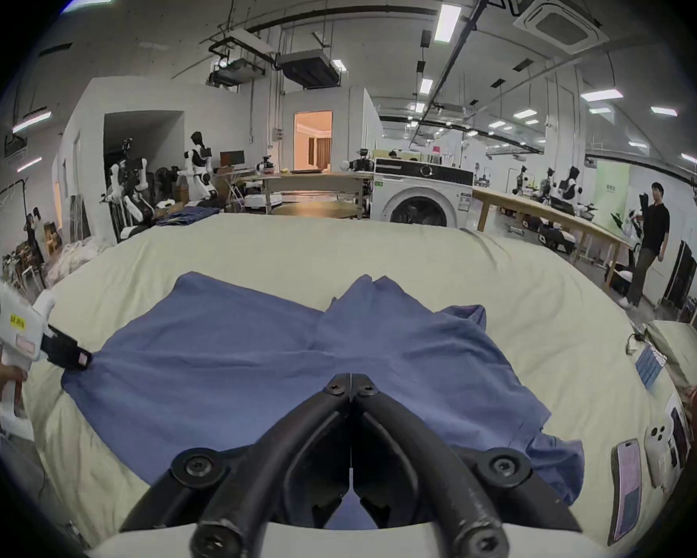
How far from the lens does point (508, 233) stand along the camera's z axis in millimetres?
3286

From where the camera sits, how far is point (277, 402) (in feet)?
0.660

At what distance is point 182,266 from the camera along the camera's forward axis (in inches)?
18.02

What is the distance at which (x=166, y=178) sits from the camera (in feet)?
9.906

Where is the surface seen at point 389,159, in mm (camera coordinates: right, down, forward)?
(228, -672, 1111)

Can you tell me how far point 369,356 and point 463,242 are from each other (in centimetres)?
59.9

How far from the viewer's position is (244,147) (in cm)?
495.8

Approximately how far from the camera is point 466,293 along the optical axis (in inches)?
15.83

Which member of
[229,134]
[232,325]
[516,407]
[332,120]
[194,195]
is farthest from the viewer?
[332,120]

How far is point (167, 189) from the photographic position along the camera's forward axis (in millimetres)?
3085

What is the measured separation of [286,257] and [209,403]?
38.8 cm

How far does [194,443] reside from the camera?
0.141 metres

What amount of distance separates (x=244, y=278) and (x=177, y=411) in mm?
299

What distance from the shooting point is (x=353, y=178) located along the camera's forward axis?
4.326 feet

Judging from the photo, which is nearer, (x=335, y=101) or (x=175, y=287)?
(x=175, y=287)

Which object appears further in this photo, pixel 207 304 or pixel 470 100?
pixel 470 100

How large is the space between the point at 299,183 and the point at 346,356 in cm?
138.6

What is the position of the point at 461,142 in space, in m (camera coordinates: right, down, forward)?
(3.834, -4.666, 5.971)

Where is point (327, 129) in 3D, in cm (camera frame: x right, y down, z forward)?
(-64.3, -451.5, 570.9)

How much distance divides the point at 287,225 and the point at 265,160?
10.909ft

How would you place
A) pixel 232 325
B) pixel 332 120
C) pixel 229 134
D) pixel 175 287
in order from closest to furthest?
pixel 232 325, pixel 175 287, pixel 229 134, pixel 332 120

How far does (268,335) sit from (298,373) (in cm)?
7.5

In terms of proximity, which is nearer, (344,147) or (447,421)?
(447,421)
